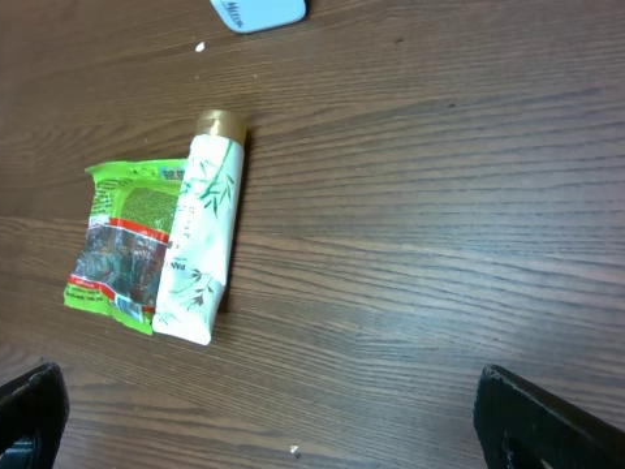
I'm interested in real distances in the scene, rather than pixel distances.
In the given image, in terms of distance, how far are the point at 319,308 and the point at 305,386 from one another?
0.064 metres

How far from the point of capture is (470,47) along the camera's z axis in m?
0.353

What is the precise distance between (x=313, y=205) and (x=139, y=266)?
0.174 meters

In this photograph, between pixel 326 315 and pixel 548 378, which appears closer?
pixel 548 378

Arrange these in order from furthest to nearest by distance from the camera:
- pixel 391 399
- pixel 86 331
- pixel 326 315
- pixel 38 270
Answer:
1. pixel 38 270
2. pixel 86 331
3. pixel 326 315
4. pixel 391 399

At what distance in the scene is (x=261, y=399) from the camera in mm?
357

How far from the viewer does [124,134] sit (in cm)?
48.1

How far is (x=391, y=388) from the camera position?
32.3cm

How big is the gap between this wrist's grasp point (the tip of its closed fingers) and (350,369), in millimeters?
255

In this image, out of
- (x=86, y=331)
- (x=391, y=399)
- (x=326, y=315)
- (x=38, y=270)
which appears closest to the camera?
(x=391, y=399)

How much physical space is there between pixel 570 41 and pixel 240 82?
0.284 metres

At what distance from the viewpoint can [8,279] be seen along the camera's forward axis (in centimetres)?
51.0

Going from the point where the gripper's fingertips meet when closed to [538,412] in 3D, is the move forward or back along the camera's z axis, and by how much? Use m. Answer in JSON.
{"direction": "back", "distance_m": 0.018}

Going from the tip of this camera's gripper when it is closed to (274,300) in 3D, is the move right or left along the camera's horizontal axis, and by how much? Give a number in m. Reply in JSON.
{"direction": "left", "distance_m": 0.024}

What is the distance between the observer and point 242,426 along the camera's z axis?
35.7cm

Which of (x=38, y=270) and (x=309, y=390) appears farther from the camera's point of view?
(x=38, y=270)

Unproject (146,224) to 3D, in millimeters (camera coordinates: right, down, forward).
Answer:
(-161, -9, 394)

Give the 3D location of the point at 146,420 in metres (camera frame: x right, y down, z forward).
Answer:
(-0.161, 0.180, 0.393)

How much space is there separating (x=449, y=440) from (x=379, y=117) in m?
0.255

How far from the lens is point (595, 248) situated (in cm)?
29.7

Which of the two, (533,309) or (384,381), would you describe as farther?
(384,381)

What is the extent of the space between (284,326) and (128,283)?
159 millimetres

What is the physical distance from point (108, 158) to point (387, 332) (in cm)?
37.6

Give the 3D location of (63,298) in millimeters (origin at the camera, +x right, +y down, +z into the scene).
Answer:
(-292, 76, 466)

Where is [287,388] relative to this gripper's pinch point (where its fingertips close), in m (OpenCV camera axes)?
(-0.011, 0.094, 0.256)

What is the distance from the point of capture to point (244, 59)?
436 millimetres

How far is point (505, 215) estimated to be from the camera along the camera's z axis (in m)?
0.319
